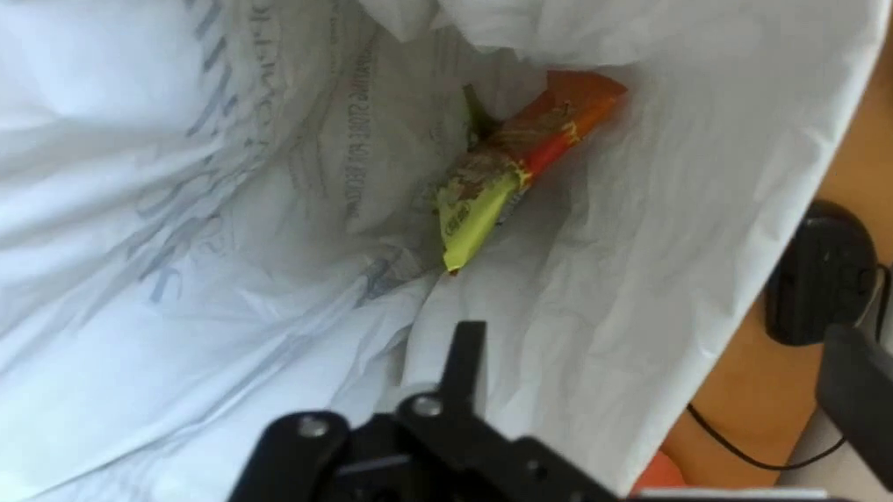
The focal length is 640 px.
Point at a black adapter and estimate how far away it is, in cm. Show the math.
Position in the image: (822, 272)
Opposite edges: (790, 346), (860, 219)
Span in pixels = √((860 - 790)² + (346 - 219)²) = 145 px
Real span ≈ 9.7 cm
Distance from the camera = focal length × real span / span in pixels = 640 × 9.7 / 145 = 42.8 cm
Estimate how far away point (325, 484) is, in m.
0.099
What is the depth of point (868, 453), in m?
0.139
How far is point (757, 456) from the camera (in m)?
0.523
